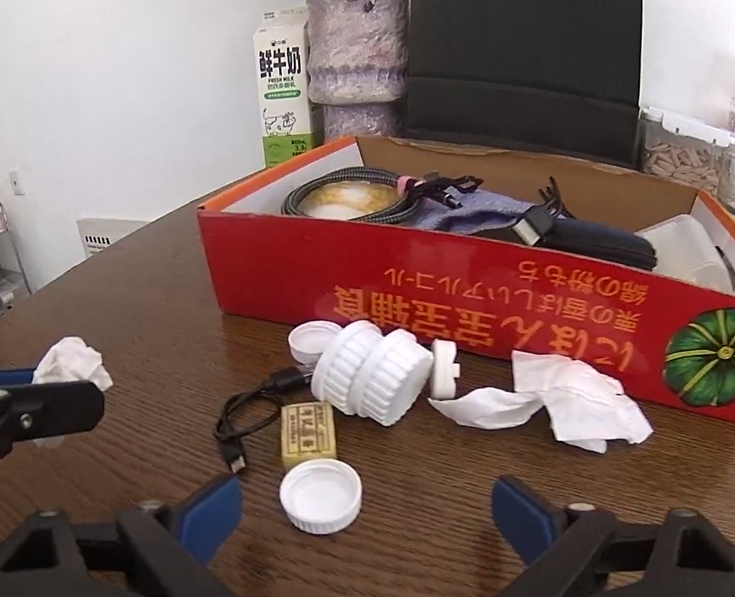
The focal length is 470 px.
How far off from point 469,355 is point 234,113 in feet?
2.243

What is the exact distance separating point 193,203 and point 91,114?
66.3 centimetres

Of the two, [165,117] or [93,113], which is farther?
[93,113]

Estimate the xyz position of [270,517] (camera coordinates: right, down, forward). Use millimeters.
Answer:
(-37, 82, 160)

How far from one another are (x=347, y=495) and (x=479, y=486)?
2.07 inches

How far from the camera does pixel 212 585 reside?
0.057m

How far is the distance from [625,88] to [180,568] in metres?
0.507

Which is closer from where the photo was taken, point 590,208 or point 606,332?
point 606,332

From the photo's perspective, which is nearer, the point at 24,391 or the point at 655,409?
the point at 24,391

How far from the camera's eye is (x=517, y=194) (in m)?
0.404

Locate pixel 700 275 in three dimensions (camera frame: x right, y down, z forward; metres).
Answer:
(0.195, -0.021, 0.226)

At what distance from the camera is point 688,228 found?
0.262 metres

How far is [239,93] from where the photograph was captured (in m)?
0.729

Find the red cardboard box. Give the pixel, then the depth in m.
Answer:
(495, 319), 0.217 m

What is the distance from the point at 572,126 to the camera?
438 millimetres

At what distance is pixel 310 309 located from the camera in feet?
0.859

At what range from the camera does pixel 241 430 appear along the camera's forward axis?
192 millimetres

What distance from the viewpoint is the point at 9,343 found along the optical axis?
28.5 centimetres
